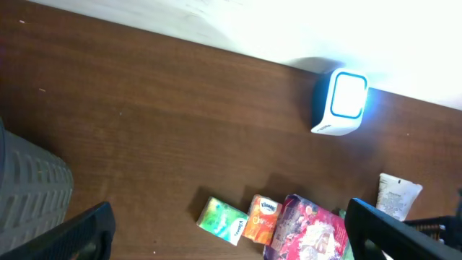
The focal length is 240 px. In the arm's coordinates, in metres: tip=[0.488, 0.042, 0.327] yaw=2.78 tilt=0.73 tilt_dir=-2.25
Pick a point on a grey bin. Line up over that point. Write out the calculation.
Grey bin: pixel (36, 174)
Spot straight below the gripper: (179, 191)
Offset right in the image ≈ -0.149 m
Offset up in the image ≈ 0.020 m
Image right, in the arm's axes = (cos(yaw), sin(yaw)) = (cos(2.78), sin(2.78)) = (-0.935, 0.354)
Image up, in the arm's axes = (-sin(yaw), cos(yaw)) = (-0.354, -0.935)
Move = offset right × image right + offset up × image up = -0.149 × (-0.935, 0.354) + 0.020 × (-0.354, -0.935) = (0.132, -0.071) m
Goal = tip + move = (0.488, 0.042) + (0.132, -0.071) = (0.620, -0.029) m
Length of the move = √(0.132² + (-0.071)²) = 0.150 m
Lined up to begin with (within 0.02 m)? 0.150 ≥ 0.02, so no
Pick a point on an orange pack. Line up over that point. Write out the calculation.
Orange pack: pixel (265, 208)
Spot straight below the gripper: (179, 191)
Offset right in the image ≈ 0.151 m
Offset up in the image ≈ -0.027 m
Image right, in the arm's axes = (cos(yaw), sin(yaw)) = (cos(2.78), sin(2.78)) = (-0.935, 0.354)
Image up, in the arm's axes = (-sin(yaw), cos(yaw)) = (-0.354, -0.935)
Move = offset right × image right + offset up × image up = 0.151 × (-0.935, 0.354) + (-0.027) × (-0.354, -0.935) = (-0.132, 0.079) m
Goal = tip + move = (0.488, 0.042) + (-0.132, 0.079) = (0.356, 0.121) m
Length of the move = √((-0.132)² + 0.079²) = 0.154 m
Lined up to begin with (within 0.02 m)? 0.154 ≥ 0.02, so no
